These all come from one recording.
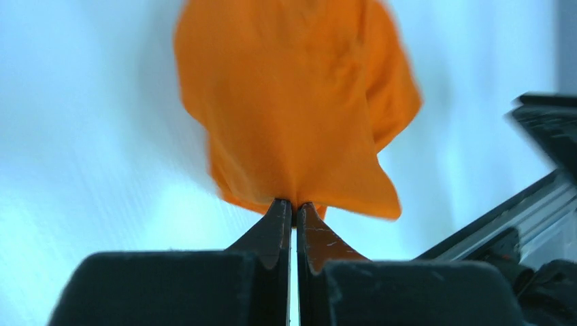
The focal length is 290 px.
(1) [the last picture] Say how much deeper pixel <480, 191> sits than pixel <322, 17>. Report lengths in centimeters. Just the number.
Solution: 20.5
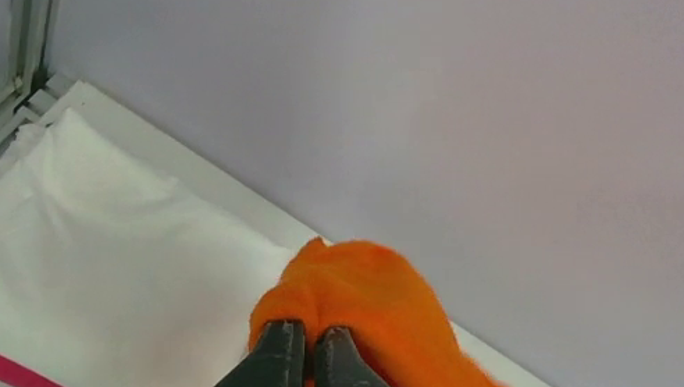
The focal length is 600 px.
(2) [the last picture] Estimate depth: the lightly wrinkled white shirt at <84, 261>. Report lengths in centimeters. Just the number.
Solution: 44.8
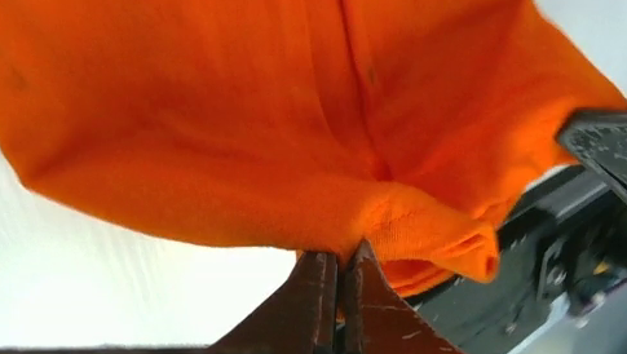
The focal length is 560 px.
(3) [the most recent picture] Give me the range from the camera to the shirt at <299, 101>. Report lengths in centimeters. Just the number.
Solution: 21.4
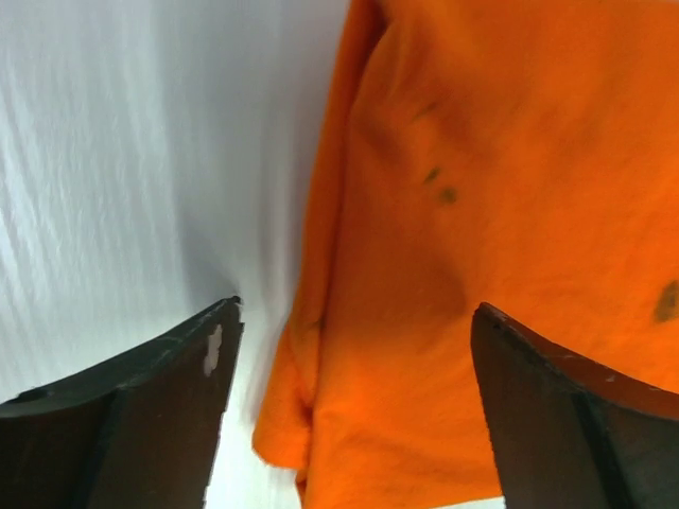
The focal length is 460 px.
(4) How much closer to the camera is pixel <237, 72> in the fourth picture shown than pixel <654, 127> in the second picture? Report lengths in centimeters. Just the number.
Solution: 35.7
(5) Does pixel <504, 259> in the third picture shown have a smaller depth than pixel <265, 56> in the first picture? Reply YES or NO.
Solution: NO
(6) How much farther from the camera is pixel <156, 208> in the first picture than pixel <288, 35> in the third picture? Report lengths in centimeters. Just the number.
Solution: 6.5
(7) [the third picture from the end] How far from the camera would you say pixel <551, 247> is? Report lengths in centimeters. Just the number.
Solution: 60.2
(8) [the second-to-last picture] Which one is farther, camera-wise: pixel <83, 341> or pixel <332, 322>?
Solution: pixel <83, 341>
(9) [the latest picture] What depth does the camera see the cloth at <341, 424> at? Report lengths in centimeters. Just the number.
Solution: 17.2
